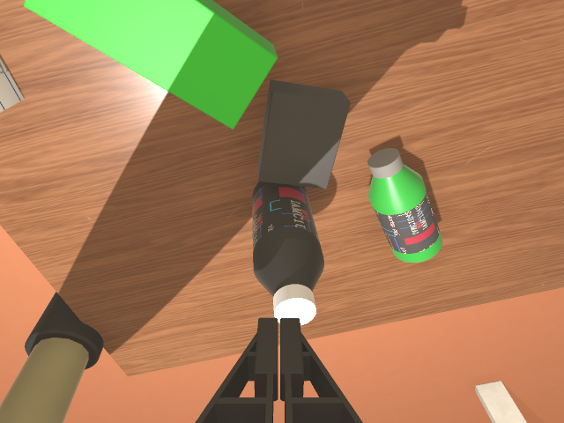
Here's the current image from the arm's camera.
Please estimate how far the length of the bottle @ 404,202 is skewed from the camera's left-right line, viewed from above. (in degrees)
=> 63 degrees
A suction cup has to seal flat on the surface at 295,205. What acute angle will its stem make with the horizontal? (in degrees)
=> 0 degrees
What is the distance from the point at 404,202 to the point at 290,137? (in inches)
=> 4.8 inches
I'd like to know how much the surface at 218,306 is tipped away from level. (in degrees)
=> 0 degrees
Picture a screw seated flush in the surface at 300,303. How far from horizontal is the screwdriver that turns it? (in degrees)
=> 90 degrees
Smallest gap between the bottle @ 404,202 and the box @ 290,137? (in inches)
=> 1.4 inches
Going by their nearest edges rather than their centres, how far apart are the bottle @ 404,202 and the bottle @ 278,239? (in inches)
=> 2.4 inches
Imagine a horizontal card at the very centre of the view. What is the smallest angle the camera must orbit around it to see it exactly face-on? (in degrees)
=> 34 degrees
